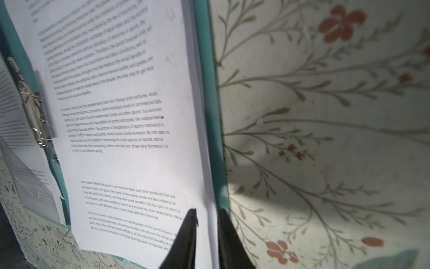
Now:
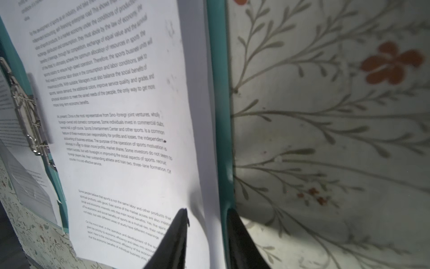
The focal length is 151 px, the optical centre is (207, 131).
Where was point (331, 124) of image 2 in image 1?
[301, 83]
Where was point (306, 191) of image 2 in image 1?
[286, 149]
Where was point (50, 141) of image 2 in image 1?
[54, 135]
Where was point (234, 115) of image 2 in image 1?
[220, 86]
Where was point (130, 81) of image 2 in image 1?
[129, 66]
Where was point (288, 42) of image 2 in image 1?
[259, 15]
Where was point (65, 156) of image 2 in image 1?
[68, 148]
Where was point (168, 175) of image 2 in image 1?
[164, 151]
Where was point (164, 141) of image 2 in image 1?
[162, 117]
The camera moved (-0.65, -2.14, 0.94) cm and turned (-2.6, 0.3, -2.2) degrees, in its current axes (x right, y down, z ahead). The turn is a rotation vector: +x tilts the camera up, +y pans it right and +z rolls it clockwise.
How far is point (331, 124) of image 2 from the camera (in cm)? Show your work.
Same point in image 1: (301, 83)
Lens distortion: small
Corrected for the turn = (301, 83) rotated by (2.6, -0.3, 2.2) degrees = (303, 79)
Shift in y = 79 - 124 = -45 px
Pixels from centre = 79 - 131 = -52 px
Depth = (focal length · move down - pixels from centre · move ahead) / shift = (151 · (-2.14) - (-52) · 0.94) / (-45) = (-323.14 - (-48.88)) / (-45) = -274.26 / (-45) = 6.1 cm
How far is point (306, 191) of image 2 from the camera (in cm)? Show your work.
Same point in image 1: (286, 149)
Lens distortion: small
Corrected for the turn = (286, 149) rotated by (2.6, -0.3, 2.2) degrees = (284, 145)
Shift in y = 145 - 191 = -46 px
Pixels from centre = 145 - 131 = 14 px
Depth = (focal length · move down - pixels from centre · move ahead) / shift = (151 · (-2.14) - 14 · 0.94) / (-46) = (-323.14 - 13.16) / (-46) = -336.3 / (-46) = 7.3 cm
